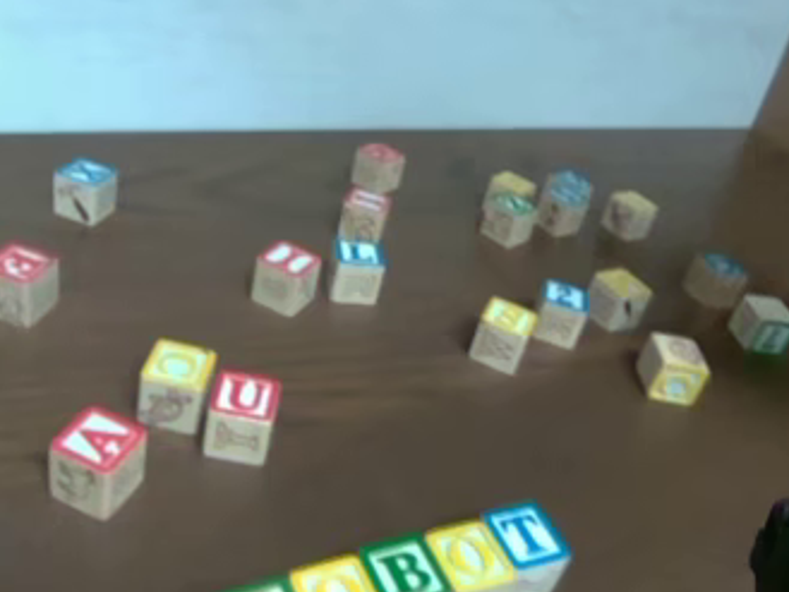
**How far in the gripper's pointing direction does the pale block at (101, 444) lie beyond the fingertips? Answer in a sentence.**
The axial distance from the jaws to the pale block at (101, 444) is 18.8 centimeters.

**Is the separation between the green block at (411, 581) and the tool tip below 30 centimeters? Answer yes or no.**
Yes.

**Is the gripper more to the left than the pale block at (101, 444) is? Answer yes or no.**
No.

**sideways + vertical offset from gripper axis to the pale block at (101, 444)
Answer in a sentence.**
It's 10.9 centimeters to the left and 13.6 centimeters down in the gripper's frame.

